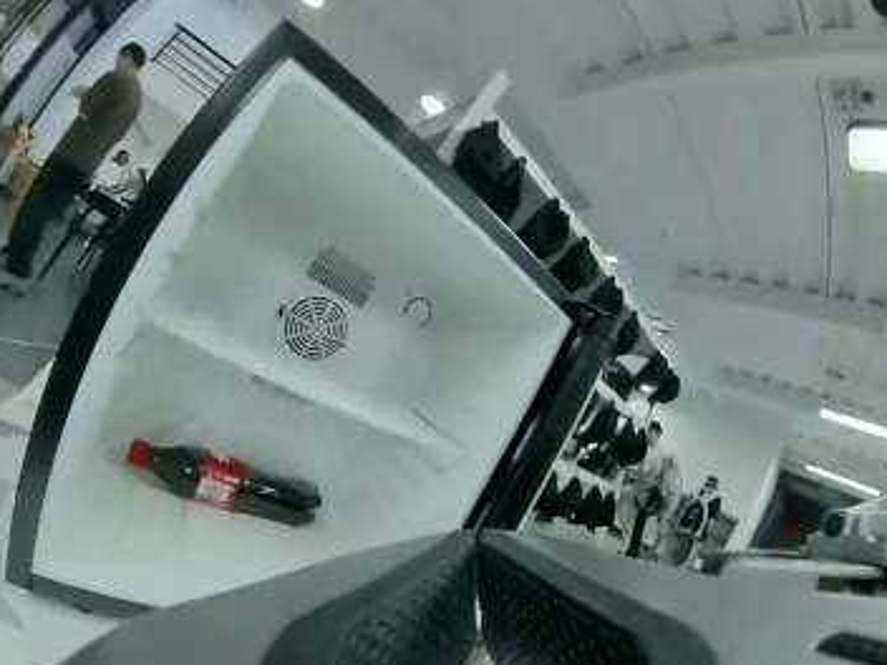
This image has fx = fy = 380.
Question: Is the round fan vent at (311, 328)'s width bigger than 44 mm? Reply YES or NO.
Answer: YES

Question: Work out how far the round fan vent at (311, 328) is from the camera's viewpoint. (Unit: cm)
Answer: about 44.2 cm

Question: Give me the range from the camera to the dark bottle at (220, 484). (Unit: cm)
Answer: about 36.9 cm

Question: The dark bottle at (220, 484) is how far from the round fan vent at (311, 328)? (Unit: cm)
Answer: about 21.1 cm

